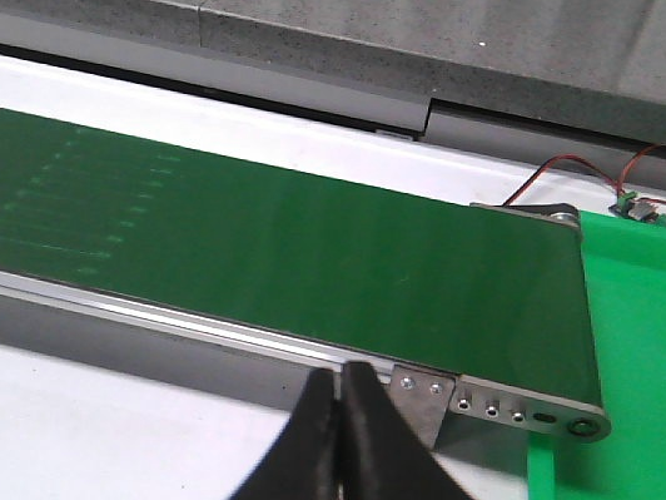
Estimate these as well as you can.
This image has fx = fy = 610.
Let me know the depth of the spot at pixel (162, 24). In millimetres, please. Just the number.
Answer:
577
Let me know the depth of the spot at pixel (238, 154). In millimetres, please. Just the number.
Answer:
561
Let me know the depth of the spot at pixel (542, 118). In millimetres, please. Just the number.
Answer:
559
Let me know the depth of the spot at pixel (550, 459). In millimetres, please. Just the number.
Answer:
339
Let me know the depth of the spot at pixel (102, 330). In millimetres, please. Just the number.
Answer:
392
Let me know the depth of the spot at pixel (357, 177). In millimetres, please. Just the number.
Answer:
557
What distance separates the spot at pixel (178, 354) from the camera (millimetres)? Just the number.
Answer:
388
